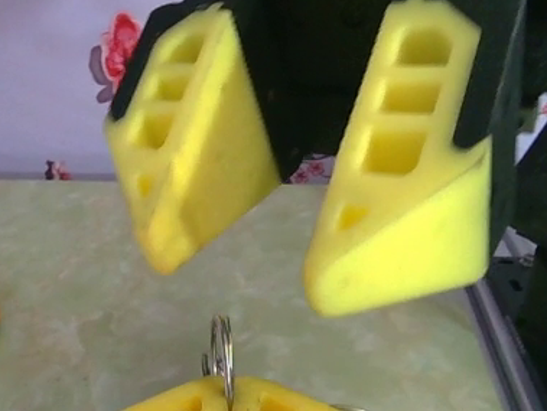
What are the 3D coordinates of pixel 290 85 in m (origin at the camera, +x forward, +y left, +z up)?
(0.171, -0.005, 0.036)

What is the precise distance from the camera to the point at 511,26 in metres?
0.106

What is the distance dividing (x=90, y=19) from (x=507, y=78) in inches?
25.40

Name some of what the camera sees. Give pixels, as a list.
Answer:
- thin wire ring (220,348)

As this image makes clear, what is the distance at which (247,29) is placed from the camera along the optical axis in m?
0.145

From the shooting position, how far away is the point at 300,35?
0.516ft

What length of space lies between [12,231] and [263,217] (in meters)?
0.263

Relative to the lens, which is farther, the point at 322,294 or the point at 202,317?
the point at 202,317

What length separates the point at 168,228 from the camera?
123 millimetres

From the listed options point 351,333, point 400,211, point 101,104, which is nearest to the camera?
point 400,211

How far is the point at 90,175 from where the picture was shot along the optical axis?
0.748m

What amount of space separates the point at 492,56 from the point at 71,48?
26.02 inches

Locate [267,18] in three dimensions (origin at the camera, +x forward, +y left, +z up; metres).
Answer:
(0.155, 0.002, 0.051)

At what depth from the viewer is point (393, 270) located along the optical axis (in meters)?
0.104

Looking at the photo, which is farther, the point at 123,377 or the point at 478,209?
the point at 123,377

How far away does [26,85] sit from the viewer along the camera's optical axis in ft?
2.295

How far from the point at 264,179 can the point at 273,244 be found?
1.251ft

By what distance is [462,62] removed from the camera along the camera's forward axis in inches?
4.19
